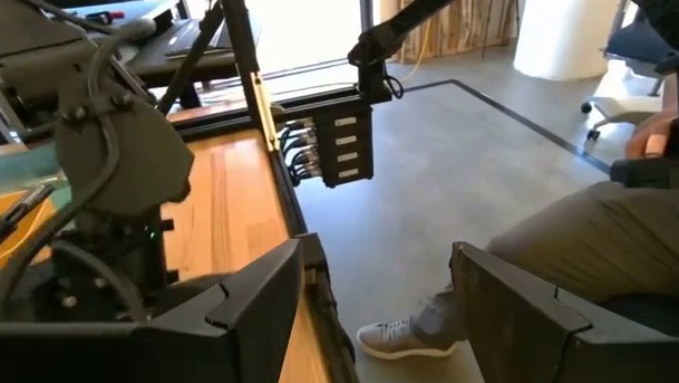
Which one is more distant from the lens: the point at (380, 251) or the point at (103, 120)? Answer: point at (380, 251)
Check whether the distance from the camera to the point at (25, 188) exceeds 1.1 ft. Answer: Yep.
What distance separates the point at (223, 12) from the camera (feet)? Digits only. Answer: 2.0
Check: the point at (400, 162) nearer than 4 ft to camera? Answer: Nope.
Estimate how far from the lens the point at (435, 202) is. (Unit: feet) Digits only. Answer: 6.0
please estimate depth for the point at (389, 290)
(Unit: feet) Digits only. Answer: 4.6
What's the 3D distance the point at (25, 188) to the point at (435, 202) (feet)? Digits only. Answer: 5.2
If I drew a straight line from the point at (223, 12) to the point at (380, 251), how long would it be (feet)? Digits only. Answer: 3.9
